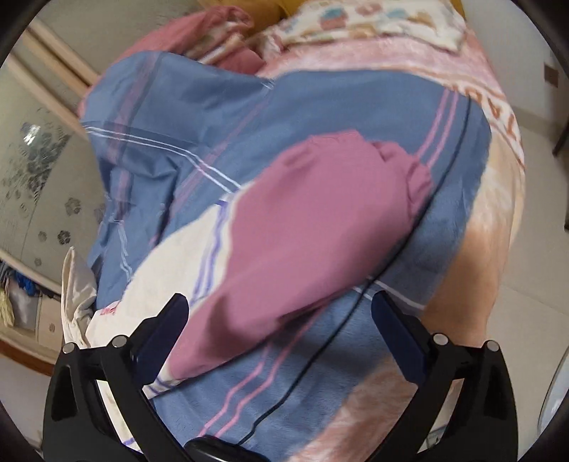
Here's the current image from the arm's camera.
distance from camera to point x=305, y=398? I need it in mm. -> 119 mm
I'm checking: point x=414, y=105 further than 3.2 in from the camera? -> yes
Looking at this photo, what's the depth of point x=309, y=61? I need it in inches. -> 15.8 in
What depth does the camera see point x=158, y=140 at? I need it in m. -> 0.427 m
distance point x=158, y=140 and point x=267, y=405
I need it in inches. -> 21.2 in
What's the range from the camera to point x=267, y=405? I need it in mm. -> 123 mm
